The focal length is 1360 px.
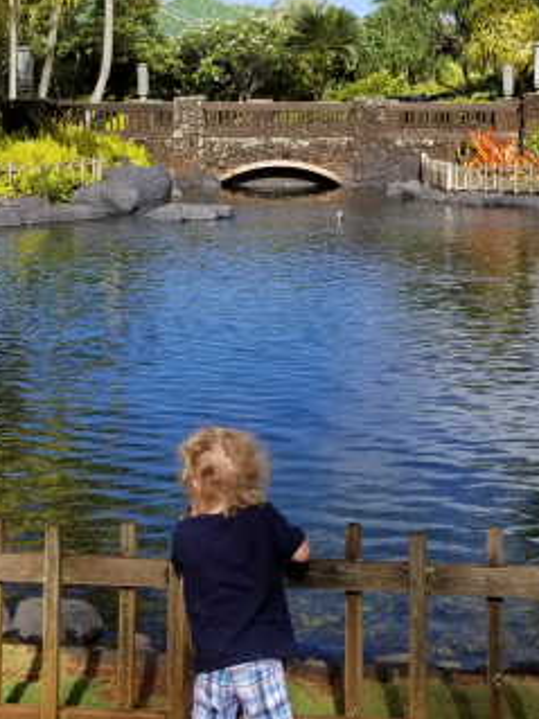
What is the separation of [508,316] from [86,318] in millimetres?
5906

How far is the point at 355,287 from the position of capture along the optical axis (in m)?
22.3

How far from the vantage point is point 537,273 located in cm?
2377

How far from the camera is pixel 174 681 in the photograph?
5.64m

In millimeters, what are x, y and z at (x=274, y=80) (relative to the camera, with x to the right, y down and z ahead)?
(214, -13354, 63868)

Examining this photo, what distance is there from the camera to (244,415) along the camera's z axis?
13.2m

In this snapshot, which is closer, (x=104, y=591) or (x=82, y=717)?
(x=82, y=717)

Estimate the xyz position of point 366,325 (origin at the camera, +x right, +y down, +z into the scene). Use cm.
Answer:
(131, -47, 1842)

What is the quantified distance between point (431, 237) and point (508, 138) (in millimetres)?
19212

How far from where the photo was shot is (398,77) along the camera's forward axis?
6553cm

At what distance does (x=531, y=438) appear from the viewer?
12.4 metres

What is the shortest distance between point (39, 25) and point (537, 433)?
54.3m

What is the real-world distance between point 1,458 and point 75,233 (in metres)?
19.8

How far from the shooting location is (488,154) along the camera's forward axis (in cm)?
4583

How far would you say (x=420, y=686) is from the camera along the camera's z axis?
5.42 metres

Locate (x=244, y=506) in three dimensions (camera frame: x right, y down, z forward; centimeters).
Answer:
(-9, 52, 498)

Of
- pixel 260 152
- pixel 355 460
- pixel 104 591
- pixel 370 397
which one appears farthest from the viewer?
pixel 260 152

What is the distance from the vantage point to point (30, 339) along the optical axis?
56.4ft

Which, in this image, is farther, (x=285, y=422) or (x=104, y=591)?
(x=285, y=422)

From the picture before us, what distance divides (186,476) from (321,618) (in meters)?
3.59

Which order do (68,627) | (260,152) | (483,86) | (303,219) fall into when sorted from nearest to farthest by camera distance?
(68,627), (303,219), (260,152), (483,86)

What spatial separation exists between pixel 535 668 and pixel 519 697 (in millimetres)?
601
